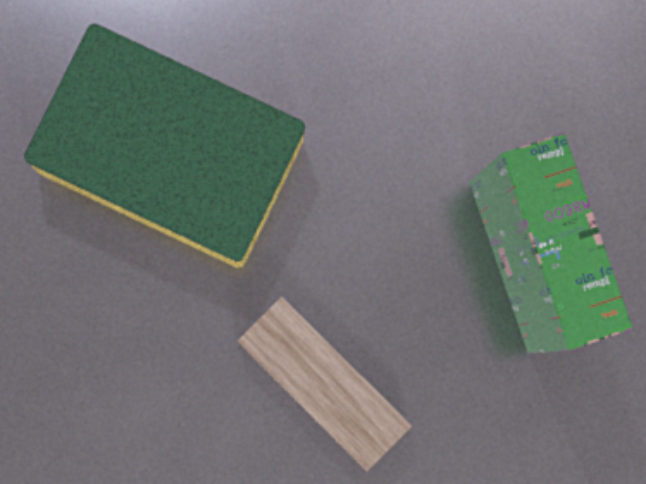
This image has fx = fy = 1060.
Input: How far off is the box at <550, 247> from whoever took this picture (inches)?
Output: 17.8 inches
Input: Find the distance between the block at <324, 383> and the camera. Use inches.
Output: 19.4 inches
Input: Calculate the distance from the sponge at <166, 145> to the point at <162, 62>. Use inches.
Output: 1.5 inches
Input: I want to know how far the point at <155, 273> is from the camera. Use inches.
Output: 20.1 inches
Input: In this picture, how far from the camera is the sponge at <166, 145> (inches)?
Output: 19.2 inches
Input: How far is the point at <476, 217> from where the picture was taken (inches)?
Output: 20.6 inches
